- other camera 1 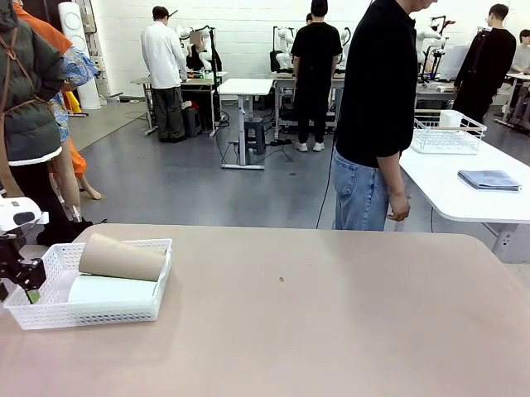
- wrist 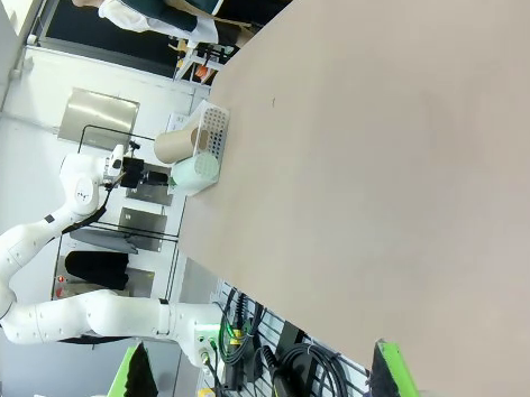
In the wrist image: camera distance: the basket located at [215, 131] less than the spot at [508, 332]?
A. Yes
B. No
B.
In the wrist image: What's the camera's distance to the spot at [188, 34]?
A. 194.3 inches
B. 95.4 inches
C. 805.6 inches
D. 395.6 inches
B.
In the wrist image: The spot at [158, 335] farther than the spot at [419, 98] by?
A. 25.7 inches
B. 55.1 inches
A.
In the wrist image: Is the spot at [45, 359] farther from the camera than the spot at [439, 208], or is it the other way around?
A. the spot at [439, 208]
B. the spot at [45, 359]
B.
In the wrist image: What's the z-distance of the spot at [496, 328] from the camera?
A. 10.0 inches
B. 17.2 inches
A.
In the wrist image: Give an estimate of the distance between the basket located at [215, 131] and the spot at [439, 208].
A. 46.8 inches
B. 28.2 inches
B.
